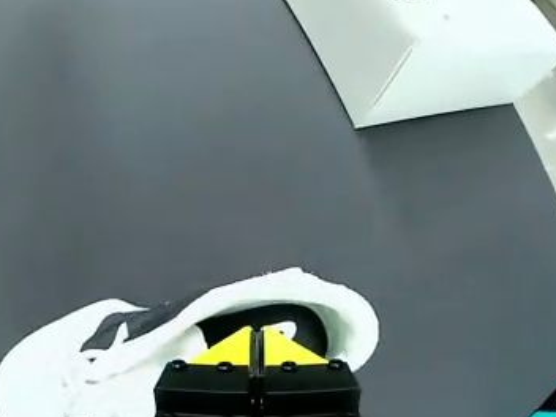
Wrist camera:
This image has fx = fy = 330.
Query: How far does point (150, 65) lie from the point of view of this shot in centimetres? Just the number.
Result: 31.5
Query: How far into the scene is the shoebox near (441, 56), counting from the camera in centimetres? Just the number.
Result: 22.5
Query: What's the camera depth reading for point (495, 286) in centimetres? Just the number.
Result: 30.5
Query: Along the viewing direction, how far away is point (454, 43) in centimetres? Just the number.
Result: 20.9
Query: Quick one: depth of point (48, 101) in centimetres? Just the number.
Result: 28.4
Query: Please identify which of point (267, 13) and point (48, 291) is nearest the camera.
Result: point (48, 291)
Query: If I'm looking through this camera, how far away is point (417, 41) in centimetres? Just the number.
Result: 20.1
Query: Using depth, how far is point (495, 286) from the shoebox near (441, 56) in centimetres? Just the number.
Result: 24.8
